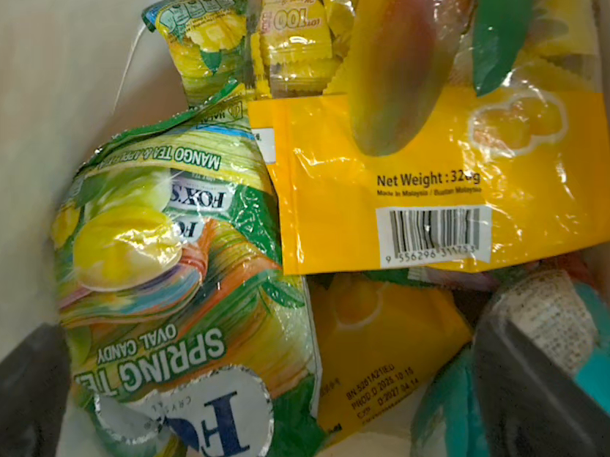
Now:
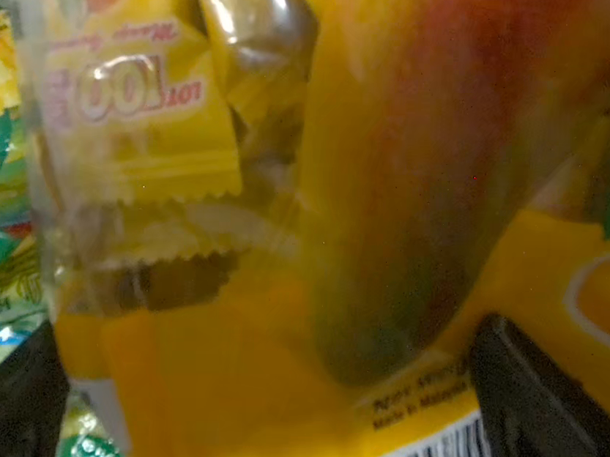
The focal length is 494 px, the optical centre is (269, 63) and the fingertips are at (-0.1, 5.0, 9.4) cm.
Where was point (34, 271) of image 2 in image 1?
[236, 103]
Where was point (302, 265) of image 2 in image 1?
[350, 93]
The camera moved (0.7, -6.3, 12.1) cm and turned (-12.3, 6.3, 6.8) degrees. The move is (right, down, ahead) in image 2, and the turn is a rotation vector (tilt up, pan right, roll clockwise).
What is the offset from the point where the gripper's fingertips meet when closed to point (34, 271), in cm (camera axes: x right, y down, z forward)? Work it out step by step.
Same point in image 1: (236, 103)
Lens distortion: small
Without the rotation = (236, 103) rotated by (12.3, -6.3, -6.8) degrees = (179, 3)
Shift in y = 3 - 271 = -268 px
Pixels from centre = 3 - 63 = -60 px
Depth = (focal length * move down - pixels from centre * move ahead) / shift = (494 * (-6.3) - (-60) * 12.1) / (-268) = (-3112.2 - (-726)) / (-268) = -2386.2 / (-268) = 8.9 cm
Right of the camera ≈ -4.2 cm
Down from the camera ≈ 3.5 cm
From the fingertips = (right, down, depth) - fingertips = (-4.2, 3.5, 8.9) - (-0.1, 5.0, 9.4) = (-4.1, -1.5, -0.5) cm
Between the fingers? maybe
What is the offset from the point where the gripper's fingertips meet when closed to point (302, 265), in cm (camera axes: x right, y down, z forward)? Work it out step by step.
Same point in image 1: (350, 93)
Lens distortion: small
Without the rotation = (350, 93) rotated by (12.3, -6.3, -6.8) degrees = (292, -20)
Shift in y = -20 - 265 = -285 px
Pixels from centre = -20 - 63 = -83 px
Depth = (focal length * move down - pixels from centre * move ahead) / shift = (494 * (-6.3) - (-83) * 12.1) / (-285) = (-3112.2 - (-1004.3)) / (-285) = -2107.9 / (-285) = 7.4 cm
Right of the camera ≈ 0.5 cm
Down from the camera ≈ 2.8 cm
From the fingertips = (right, down, depth) - fingertips = (0.5, 2.8, 7.4) - (-0.1, 5.0, 9.4) = (0.6, -2.2, -2.0) cm
Between the fingers? no
